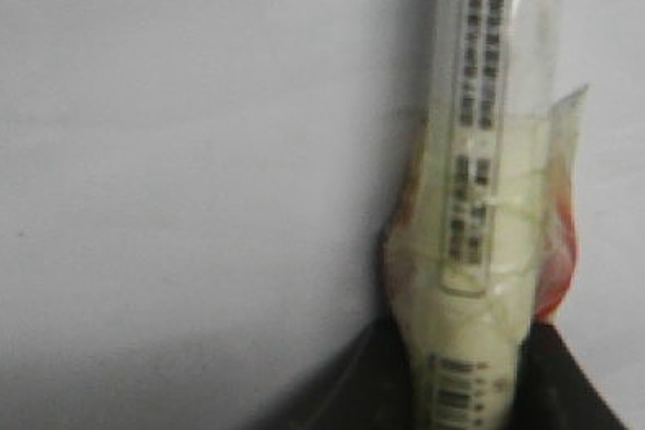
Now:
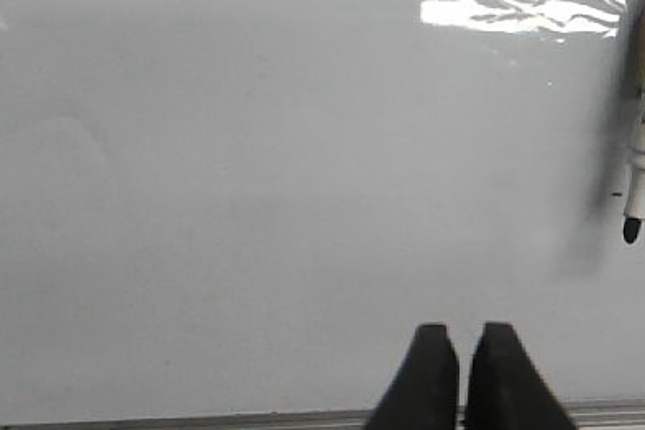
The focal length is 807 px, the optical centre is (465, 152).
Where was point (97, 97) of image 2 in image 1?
out of view
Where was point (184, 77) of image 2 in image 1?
out of view
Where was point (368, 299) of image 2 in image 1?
out of view
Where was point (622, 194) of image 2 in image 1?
out of view
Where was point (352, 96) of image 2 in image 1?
out of view
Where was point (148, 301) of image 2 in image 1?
out of view
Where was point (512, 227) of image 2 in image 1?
out of view
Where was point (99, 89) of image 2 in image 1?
out of view
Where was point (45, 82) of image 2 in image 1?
out of view
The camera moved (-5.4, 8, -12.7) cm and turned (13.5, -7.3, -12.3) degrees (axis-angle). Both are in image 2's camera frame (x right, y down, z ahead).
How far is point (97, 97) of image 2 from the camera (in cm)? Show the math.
In image 1: out of view, so can't triangulate
Depth ≈ 22.7 cm
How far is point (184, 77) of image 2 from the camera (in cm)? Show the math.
In image 1: out of view, so can't triangulate
Depth ≈ 22.9 cm
